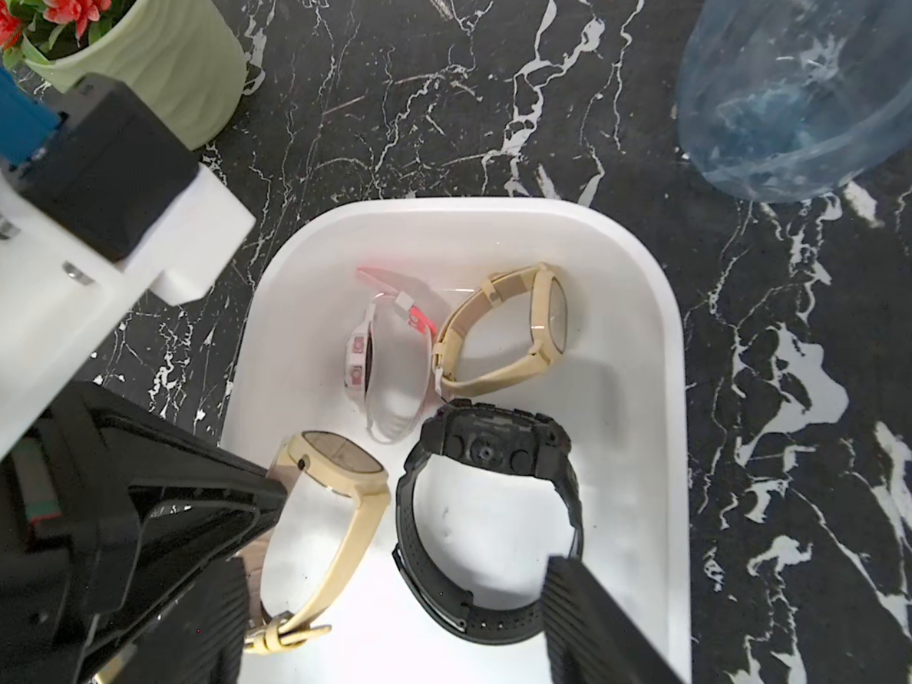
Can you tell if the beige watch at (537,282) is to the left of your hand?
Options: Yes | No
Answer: No
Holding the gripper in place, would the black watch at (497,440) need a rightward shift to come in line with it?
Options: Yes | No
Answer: No
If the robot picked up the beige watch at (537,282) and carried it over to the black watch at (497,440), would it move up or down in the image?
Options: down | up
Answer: down
